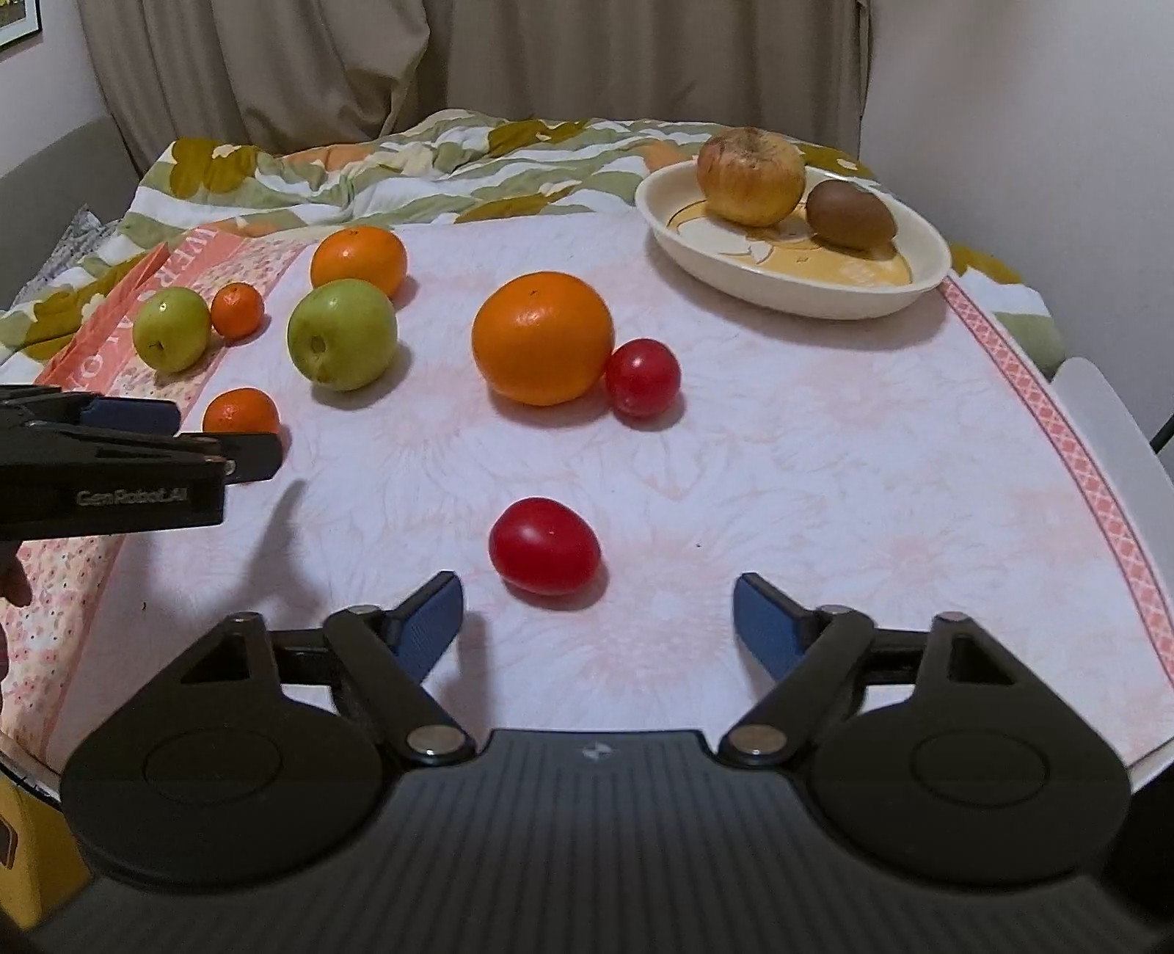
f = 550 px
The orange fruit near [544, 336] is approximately 57 millimetres in width.
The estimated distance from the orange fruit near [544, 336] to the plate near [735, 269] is 107 millimetres.
